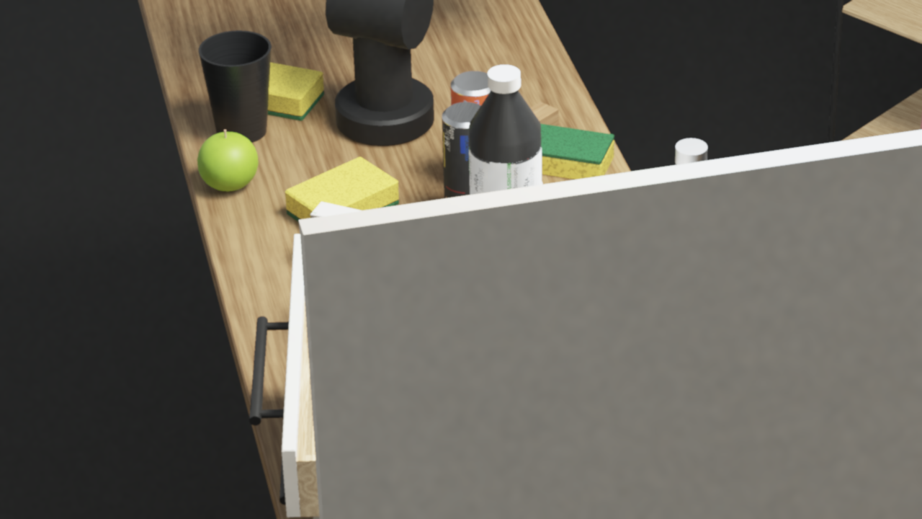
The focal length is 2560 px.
The sponge seen at x=575, y=152 and the cup seen at x=238, y=81: distance? Round it.
0.4 m
What is the true 3D distance from pixel x=763, y=29 to pixel x=260, y=127? Round it.
1.9 m
Please tell me the depth of the sponge seen at x=575, y=152 as seen from the camera. Round it.
2.9 m
Between pixel x=763, y=29 and the cup seen at x=238, y=81, which is at greater depth?
pixel x=763, y=29
